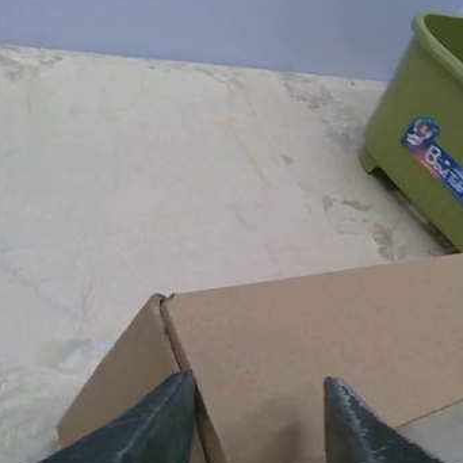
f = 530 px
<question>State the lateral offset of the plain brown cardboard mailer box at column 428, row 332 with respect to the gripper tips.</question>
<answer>Right: 6.4cm</answer>
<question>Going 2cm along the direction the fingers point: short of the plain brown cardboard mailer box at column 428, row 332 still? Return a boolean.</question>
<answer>True</answer>
